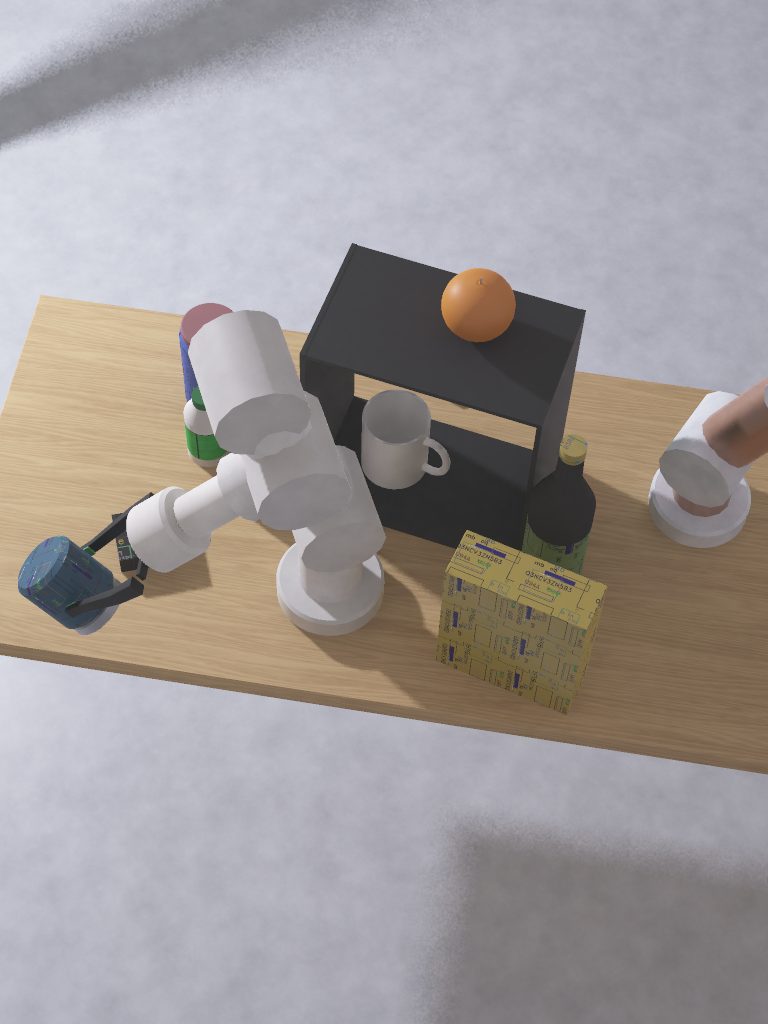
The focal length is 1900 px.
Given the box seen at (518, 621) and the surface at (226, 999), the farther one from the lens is the surface at (226, 999).
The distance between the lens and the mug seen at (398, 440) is 2.4 m.
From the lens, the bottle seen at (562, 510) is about 2.2 m away.
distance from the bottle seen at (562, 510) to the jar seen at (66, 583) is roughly 0.6 m
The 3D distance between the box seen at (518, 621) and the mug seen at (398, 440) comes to 0.4 m.
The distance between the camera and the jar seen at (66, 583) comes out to 2.1 m.
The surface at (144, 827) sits 2.9 m from the camera.
